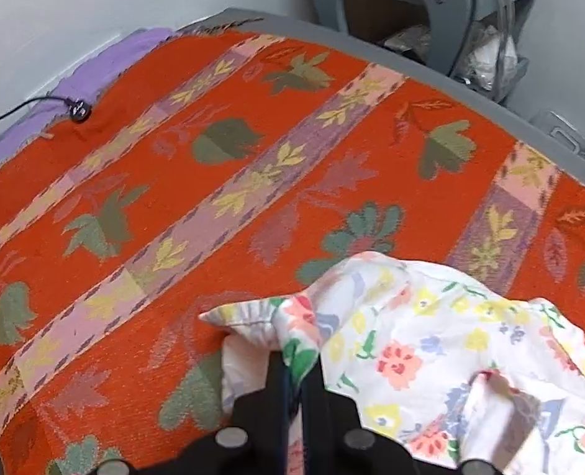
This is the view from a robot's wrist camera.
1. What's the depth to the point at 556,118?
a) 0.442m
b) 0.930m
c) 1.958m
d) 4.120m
b
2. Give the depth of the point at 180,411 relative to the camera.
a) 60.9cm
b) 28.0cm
b
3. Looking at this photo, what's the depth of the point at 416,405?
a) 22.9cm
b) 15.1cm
a
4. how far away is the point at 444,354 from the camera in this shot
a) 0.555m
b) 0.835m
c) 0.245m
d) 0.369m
c
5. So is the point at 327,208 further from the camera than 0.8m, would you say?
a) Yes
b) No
b
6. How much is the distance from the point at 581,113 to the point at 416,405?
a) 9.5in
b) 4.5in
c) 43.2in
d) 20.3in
c
